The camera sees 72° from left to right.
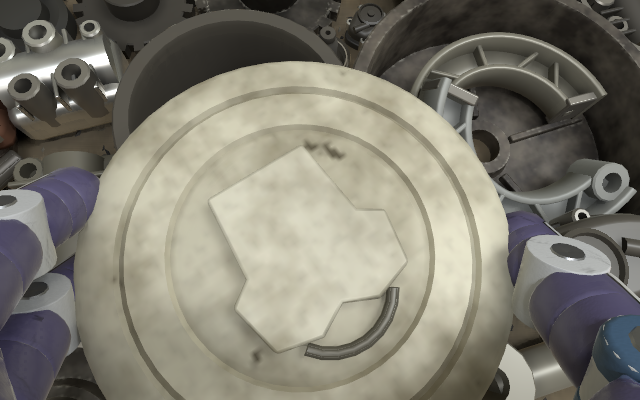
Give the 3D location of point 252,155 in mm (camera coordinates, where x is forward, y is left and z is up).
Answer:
(118, 18, 12)

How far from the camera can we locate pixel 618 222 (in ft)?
0.560

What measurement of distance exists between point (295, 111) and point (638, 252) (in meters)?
0.140

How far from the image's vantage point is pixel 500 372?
198 mm

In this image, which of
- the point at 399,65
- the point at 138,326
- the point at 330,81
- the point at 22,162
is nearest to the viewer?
the point at 138,326

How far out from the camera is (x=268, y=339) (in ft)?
0.326

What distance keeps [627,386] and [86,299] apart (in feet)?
0.364

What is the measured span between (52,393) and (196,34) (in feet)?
0.561

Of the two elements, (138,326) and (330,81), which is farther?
(330,81)

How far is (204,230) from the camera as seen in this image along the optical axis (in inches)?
4.37

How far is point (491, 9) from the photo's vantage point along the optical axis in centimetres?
24.4

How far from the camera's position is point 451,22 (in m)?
0.251

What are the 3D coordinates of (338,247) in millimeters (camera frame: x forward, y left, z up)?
(106, -4, -11)

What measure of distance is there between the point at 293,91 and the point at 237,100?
16mm

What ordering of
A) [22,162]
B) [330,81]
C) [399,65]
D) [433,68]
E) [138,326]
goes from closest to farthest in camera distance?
1. [138,326]
2. [330,81]
3. [22,162]
4. [433,68]
5. [399,65]

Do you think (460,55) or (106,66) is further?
(460,55)

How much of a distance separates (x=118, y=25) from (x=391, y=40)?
15.9 cm

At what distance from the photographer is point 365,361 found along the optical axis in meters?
0.105

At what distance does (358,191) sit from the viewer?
117mm

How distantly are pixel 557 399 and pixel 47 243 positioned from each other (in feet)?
0.770

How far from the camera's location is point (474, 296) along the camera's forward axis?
114mm

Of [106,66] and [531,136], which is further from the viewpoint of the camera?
[531,136]

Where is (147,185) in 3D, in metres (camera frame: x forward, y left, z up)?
(0.114, 0.045, 0.004)
